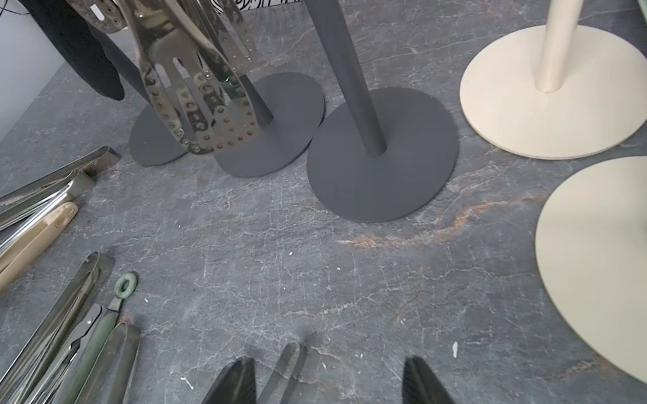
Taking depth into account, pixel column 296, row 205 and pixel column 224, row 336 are 12.0 cm apart.
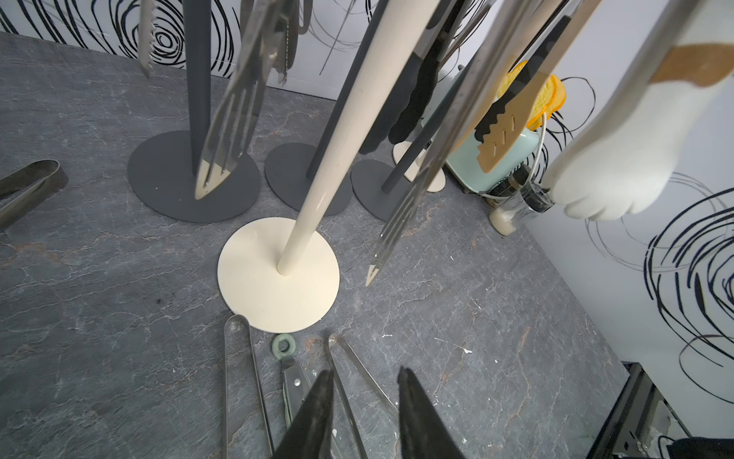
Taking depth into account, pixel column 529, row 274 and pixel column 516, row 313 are 13.4 cm apart.
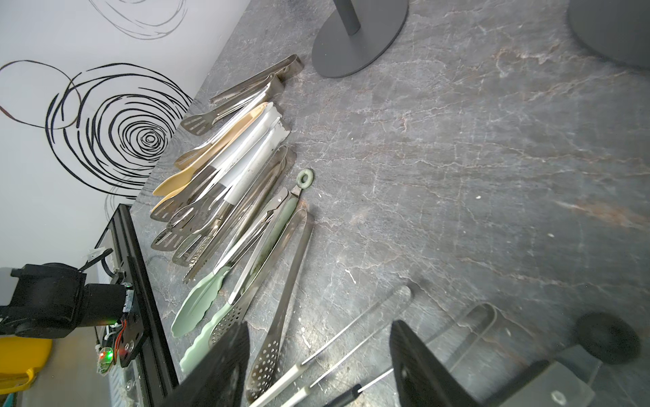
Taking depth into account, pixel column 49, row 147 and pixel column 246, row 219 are 53.9 cm apart.
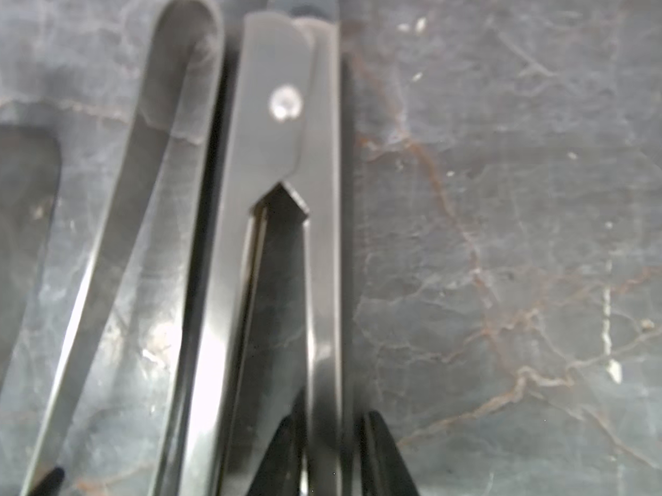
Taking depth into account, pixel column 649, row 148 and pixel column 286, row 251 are 8.7 cm apart.
